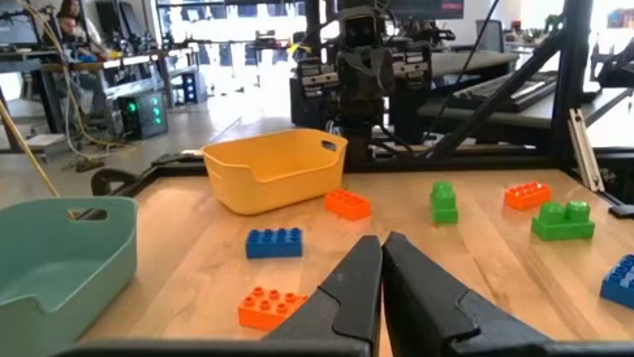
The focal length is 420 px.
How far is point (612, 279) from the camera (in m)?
0.383
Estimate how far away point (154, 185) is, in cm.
72.1
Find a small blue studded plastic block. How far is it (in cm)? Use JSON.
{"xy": [629, 283], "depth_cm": 37.5}
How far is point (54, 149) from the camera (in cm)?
412.2
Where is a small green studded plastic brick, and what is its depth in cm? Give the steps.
Position in the image: (563, 223)
Opposite edges: (532, 222), (588, 219)
Span in pixels = √((588 − 532)² + (222 − 219)²) = 56 px
Actual span ≈ 6.4 cm
Distance = focal length × actual span ÷ span in pixels = 420 × 6.4 ÷ 56 = 48.0 cm
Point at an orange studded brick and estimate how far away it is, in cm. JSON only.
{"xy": [527, 196], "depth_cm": 58.8}
